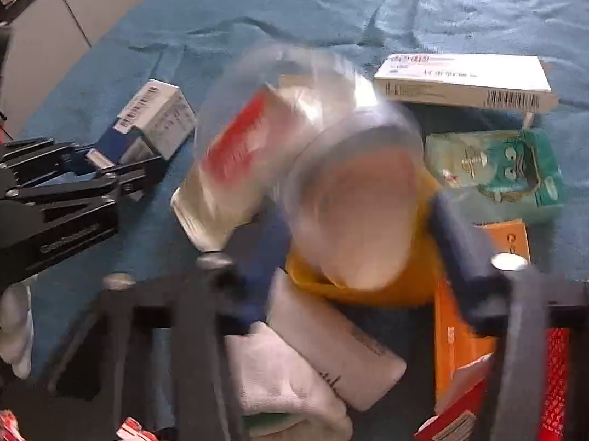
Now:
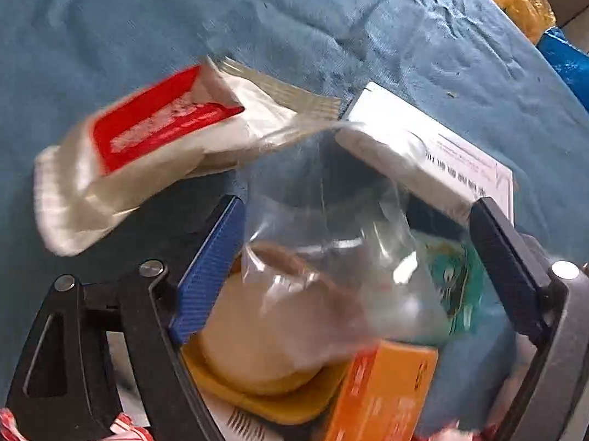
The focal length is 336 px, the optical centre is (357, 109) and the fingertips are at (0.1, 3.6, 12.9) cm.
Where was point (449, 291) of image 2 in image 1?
[520, 170]
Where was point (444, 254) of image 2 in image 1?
[499, 139]
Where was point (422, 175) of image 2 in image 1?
[447, 88]
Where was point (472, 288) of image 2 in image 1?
[543, 163]
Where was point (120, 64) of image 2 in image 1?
[206, 125]
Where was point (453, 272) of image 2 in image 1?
[515, 151]
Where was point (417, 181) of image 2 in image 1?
[444, 94]
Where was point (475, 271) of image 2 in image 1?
[540, 146]
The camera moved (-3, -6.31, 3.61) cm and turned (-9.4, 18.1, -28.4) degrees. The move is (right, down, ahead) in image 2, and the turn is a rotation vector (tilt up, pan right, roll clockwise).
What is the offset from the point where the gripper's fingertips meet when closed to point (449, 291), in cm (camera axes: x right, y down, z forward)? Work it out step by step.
In image 1: (520, 170)
Lens distortion: too large to triangulate
Depth: about 14.6 cm
Right of the camera: about 4.6 cm
Down from the camera: about 9.2 cm
Offset = (right, down, depth) - fingertips = (4.6, 9.2, 14.6) - (0.1, 3.6, 12.9) = (4.5, 5.6, 1.7) cm
Between the fingers? no
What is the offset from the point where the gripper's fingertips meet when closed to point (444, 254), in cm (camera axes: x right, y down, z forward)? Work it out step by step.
In image 1: (499, 139)
Lens distortion: noticeable, but triangulation still works here
Without the rotation = (499, 139) rotated by (9.4, -18.1, 28.4) degrees = (373, 119)
Parallax in y = 119 - 254 = -135 px
Pixels from centre = 119 - 109 = 10 px
Depth = (focal length * move down - pixels from centre * move ahead) / parallax = (336 * (-6.31) - 10 * 3.61) / (-135) = (-2120.16 - 36.1) / (-135) = -2156.26 / (-135) = 16.0 cm
Right of the camera: about 4.5 cm
Down from the camera: about 7.6 cm
Offset = (right, down, depth) - fingertips = (4.5, 7.6, 16.0) - (0.1, 3.6, 12.9) = (4.4, 4.0, 3.1) cm
Between the fingers? no
